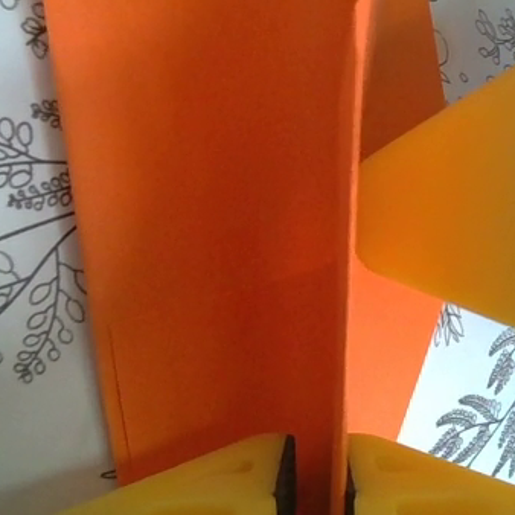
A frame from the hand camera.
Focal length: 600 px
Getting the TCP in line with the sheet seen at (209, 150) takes 17 millimetres left and 43 millimetres up.
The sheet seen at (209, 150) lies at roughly 96 millimetres from the camera.
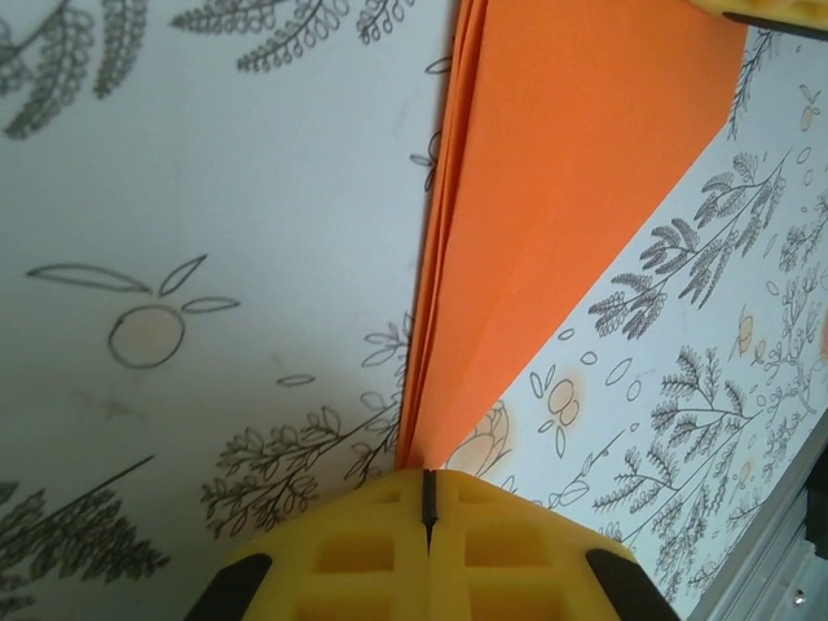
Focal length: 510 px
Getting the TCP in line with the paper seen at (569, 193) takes 29 millimetres right and 49 millimetres up.
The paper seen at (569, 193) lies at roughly 102 millimetres from the camera.
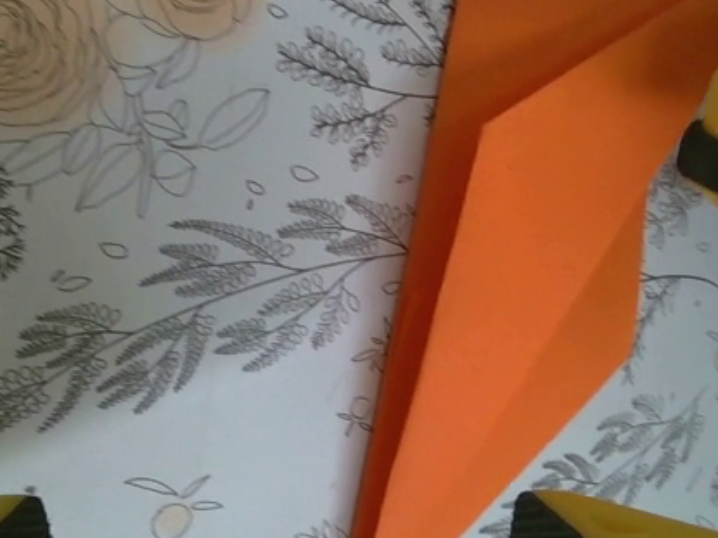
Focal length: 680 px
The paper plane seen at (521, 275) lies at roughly 178 millimetres from the camera.
